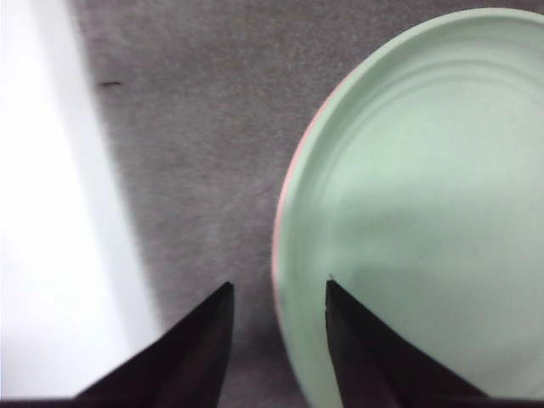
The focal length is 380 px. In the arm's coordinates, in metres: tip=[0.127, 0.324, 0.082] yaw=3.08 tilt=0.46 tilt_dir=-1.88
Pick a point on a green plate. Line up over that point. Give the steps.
Green plate: at (425, 212)
Where the gripper would land: (264, 273)
Offset right in the image ≈ 0.071 m
Offset up in the image ≈ 0.029 m
Image right, in the arm's axes = (cos(yaw), sin(yaw)) = (cos(3.08), sin(3.08)) = (-0.998, 0.062)
Image up, in the arm's axes = (-sin(yaw), cos(yaw)) = (-0.062, -0.998)
Move = offset right * image right + offset up * image up = 0.071 * (-0.998, 0.062) + 0.029 * (-0.062, -0.998) = (-0.073, -0.025) m
New position = tip + move = (0.127, 0.324) + (-0.073, -0.025) = (0.054, 0.299) m
Distance to move = sqrt((-0.073)^2 + (-0.025)^2) = 0.077 m
Lined up to begin with (within 0.02 m)? 0.077 >= 0.02, so no
